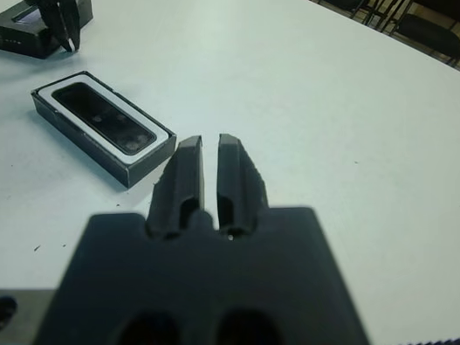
Q1. What gripper opening do I need for the box? (Unit: centimeters) Reply in plain English.
A1. The width of the box is 5.3 cm.

Q2. Depth of the box from the viewer? (Unit: centimeters) Reply in plain English.
A2. The box sits 19.2 cm from the camera.

